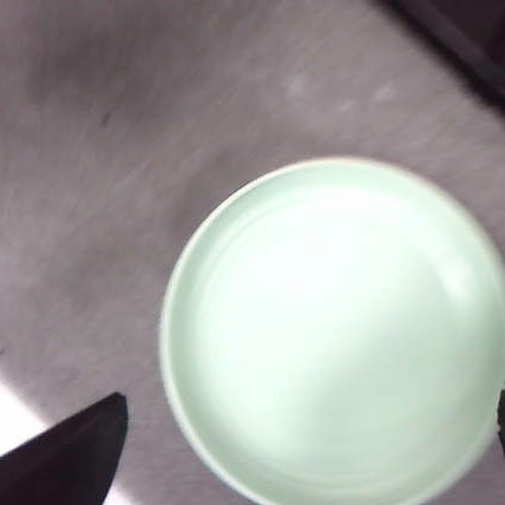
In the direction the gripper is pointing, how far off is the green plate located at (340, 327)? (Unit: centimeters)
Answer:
19.1
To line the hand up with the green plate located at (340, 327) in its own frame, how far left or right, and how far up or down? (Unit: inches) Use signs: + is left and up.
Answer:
-0.6, -2.9
